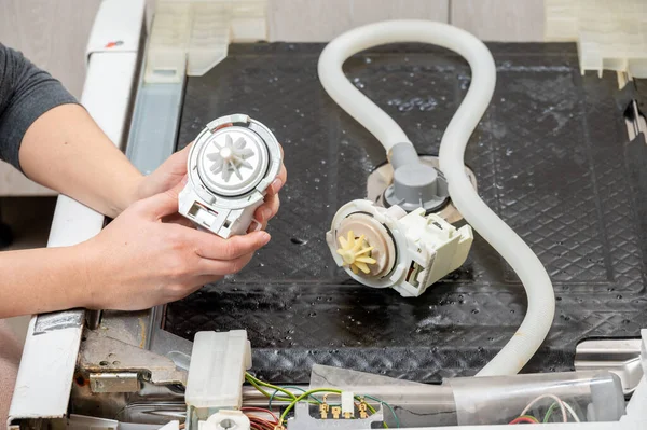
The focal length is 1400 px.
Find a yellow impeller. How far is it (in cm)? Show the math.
Location: (356, 253)
Opposite edges: (342, 236), (368, 273)
Size in pixels = √((368 - 342)² + (273 - 236)²) = 45 px
True size ≈ 3.1 cm
Distance = focal length · true size / size in pixels = 1400 · 3.1 / 45 = 96.4 cm
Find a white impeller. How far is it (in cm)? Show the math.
Location: (231, 157)
Opposite edges: (216, 174), (245, 140)
Size in pixels = √((245 - 216)² + (174 - 140)²) = 45 px
True size ≈ 2.8 cm
Distance = focal length · true size / size in pixels = 1400 · 2.8 / 45 = 87.1 cm
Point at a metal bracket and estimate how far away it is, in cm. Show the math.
Location: (126, 360)
Opposite edges: (81, 348), (186, 376)
Size in pixels = √((186 - 81)² + (376 - 348)²) = 109 px
True size ≈ 7.1 cm
Distance = focal length · true size / size in pixels = 1400 · 7.1 / 109 = 91.2 cm
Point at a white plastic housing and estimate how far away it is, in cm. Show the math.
Location: (411, 247)
Opposite edges: (328, 232), (466, 258)
Size in pixels = √((466 - 328)² + (258 - 232)²) = 140 px
True size ≈ 9.8 cm
Distance = focal length · true size / size in pixels = 1400 · 9.8 / 140 = 98.0 cm
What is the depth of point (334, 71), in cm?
120.4
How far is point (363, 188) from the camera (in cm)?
111.1
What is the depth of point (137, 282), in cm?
93.3
